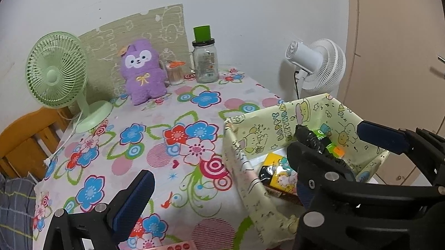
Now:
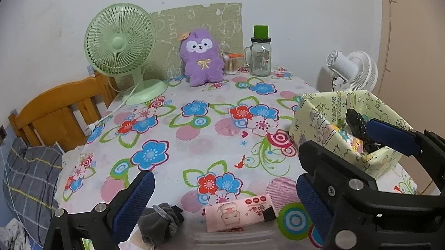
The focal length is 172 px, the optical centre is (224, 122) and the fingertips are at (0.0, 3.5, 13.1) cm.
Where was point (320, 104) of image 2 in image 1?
[255, 126]
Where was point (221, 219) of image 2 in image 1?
out of view
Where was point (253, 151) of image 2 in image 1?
[181, 187]
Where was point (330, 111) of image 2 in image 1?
[272, 130]
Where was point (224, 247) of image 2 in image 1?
out of view
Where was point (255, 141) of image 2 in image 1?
[185, 172]
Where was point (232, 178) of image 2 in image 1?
[158, 219]
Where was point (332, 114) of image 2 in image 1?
[275, 133]
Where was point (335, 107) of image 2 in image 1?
[280, 124]
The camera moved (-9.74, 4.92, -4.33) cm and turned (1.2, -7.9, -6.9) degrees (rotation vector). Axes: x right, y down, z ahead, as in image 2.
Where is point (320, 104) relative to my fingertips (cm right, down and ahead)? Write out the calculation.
Match in image 1: (255, 126)
Lens distortion: too large to triangulate
Estimated depth ~ 27.1 cm
Right of the camera ~ 17.0 cm
Down from the camera ~ -3.2 cm
From the fingertips = (right, down, depth) - fingertips = (17.0, -3.2, 27.1) - (0.0, 3.5, 13.1) = (17.0, -6.7, 14.0) cm
Between the fingers? no
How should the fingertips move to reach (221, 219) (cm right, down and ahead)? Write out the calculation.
Match in image 1: out of view, so can't triangulate
Estimated depth ~ 19.7 cm
Right of the camera ~ -0.4 cm
Down from the camera ~ 12.5 cm
From the fingertips = (right, down, depth) - fingertips = (-0.4, 12.5, 19.7) - (0.0, 3.5, 13.1) = (-0.4, 9.0, 6.6) cm
Between the fingers? no
